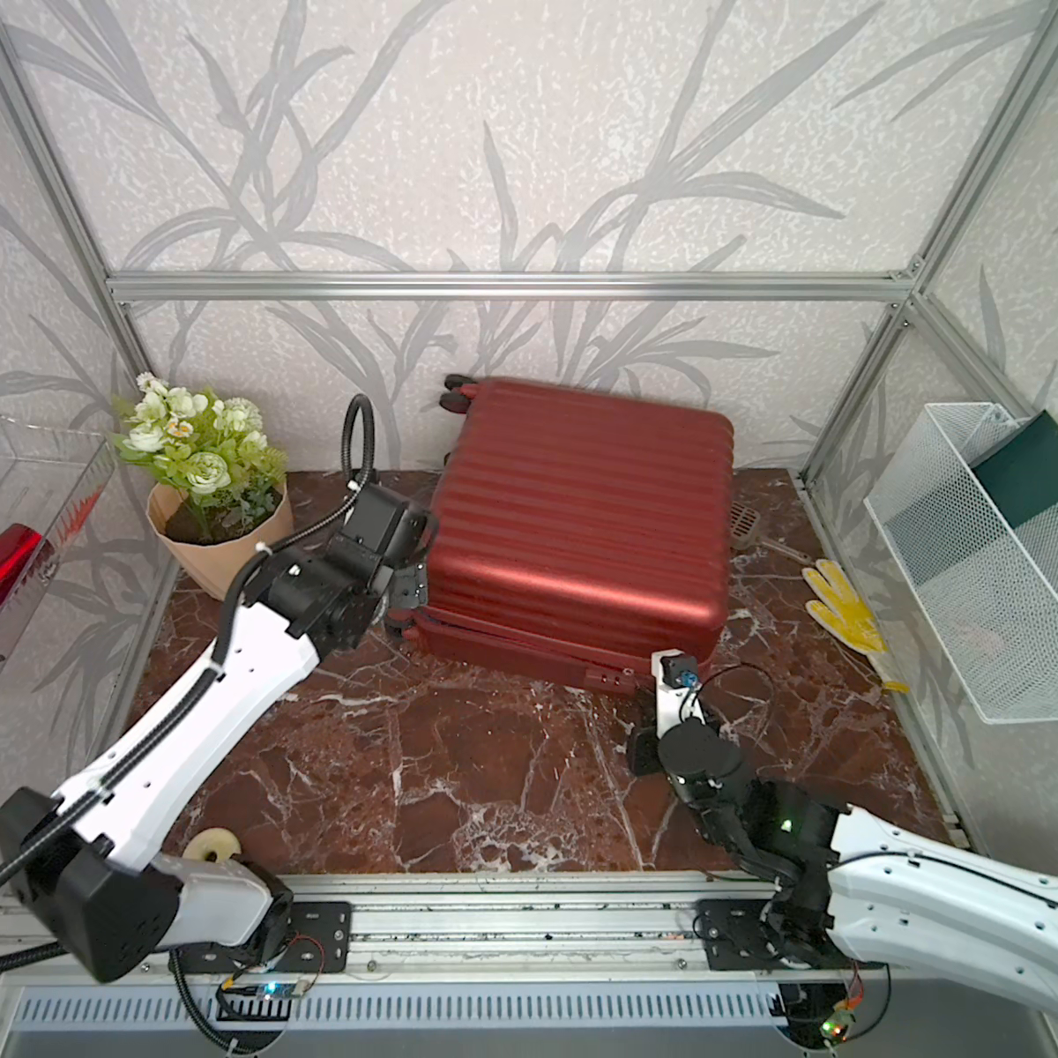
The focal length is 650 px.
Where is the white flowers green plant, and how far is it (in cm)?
(230, 473), 86.9 cm
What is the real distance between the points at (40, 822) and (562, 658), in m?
0.58
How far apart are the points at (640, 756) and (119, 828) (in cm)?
51.2
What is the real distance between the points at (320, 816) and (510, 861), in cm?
25.1
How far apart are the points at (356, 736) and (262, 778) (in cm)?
13.3
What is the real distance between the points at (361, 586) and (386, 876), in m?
0.48
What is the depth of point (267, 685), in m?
0.47
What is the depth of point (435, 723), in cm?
92.5
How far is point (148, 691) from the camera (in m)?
0.95
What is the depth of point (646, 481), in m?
0.90
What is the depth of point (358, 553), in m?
0.55
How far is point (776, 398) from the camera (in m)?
1.15
